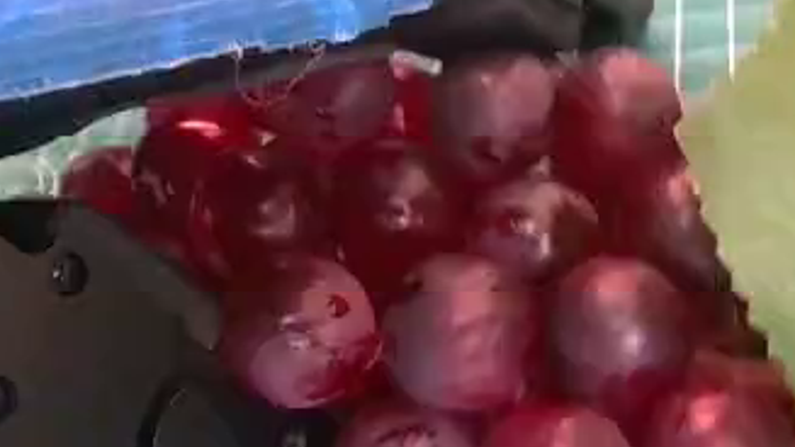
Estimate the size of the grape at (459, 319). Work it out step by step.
Real size ~ 1.7 cm
Edge pixels: (459, 253), (459, 411)
Size in pixels = 411 - 253 = 158 px
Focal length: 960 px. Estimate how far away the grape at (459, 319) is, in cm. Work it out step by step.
Distance from the camera = focal length * real size / size in pixels = 960 * 1.7 / 158 = 10.3 cm
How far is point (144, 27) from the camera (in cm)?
6.3
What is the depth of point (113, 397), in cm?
8.7
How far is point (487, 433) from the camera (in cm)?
10.0
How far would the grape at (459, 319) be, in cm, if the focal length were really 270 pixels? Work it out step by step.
Distance from the camera = focal length * real size / size in pixels = 270 * 1.7 / 158 = 2.9 cm
